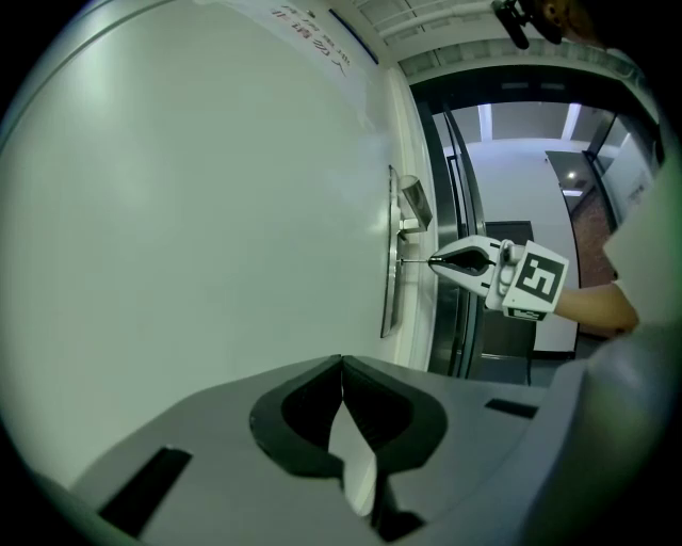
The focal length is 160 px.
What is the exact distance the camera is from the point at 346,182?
18.2cm

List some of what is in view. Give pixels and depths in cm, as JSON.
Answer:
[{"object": "lock plate", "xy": [390, 267], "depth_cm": 26.5}, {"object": "thin key shaft", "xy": [412, 260], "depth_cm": 29.6}]

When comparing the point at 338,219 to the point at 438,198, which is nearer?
the point at 338,219

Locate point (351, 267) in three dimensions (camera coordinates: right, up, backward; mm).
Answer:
(14, 9, -189)

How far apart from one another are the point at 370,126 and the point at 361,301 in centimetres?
31.0

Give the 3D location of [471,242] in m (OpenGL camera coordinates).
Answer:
(0.210, 0.051, -0.211)

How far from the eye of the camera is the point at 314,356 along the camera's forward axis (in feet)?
0.478

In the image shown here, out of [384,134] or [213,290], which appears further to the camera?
[384,134]

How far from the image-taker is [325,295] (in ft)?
0.516

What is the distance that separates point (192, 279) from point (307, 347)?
0.352 feet

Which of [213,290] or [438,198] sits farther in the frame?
[438,198]

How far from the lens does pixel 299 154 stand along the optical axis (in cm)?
12.8

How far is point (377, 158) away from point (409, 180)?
128mm

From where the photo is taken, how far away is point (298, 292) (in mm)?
133

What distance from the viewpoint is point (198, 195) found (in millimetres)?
73

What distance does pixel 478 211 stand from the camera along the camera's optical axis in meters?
0.516

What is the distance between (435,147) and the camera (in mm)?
585

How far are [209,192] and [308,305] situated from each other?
115 mm
